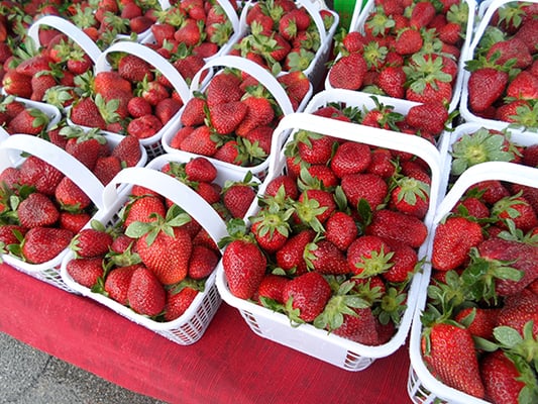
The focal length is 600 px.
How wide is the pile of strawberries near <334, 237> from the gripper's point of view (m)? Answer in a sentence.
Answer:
The pile of strawberries near <334, 237> has a width of 0.143m.
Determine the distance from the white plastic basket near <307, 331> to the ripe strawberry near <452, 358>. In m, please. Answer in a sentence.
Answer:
Measured point to point, the white plastic basket near <307, 331> and the ripe strawberry near <452, 358> are 0.105m apart.
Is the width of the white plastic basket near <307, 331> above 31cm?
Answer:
no
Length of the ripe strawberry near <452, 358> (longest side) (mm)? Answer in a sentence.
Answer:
The span of the ripe strawberry near <452, 358> along its longest direction is 60mm.
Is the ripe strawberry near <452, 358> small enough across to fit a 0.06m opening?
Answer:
yes
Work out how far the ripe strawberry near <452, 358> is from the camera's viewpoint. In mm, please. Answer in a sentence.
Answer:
In camera coordinates, the ripe strawberry near <452, 358> has a depth of 424mm.
